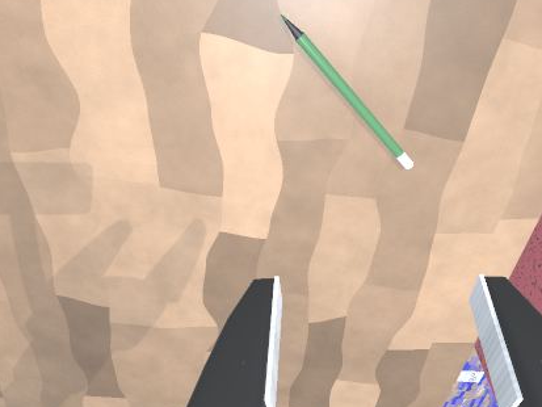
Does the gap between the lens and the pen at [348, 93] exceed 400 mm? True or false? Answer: False.
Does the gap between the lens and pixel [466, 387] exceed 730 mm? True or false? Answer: True.
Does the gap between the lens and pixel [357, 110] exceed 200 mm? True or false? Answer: True.
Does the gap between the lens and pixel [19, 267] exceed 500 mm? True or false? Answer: False.
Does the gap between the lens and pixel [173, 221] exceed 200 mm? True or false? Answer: True.
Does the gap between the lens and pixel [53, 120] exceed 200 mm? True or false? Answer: True.
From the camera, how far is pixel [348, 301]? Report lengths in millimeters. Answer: 412 mm.
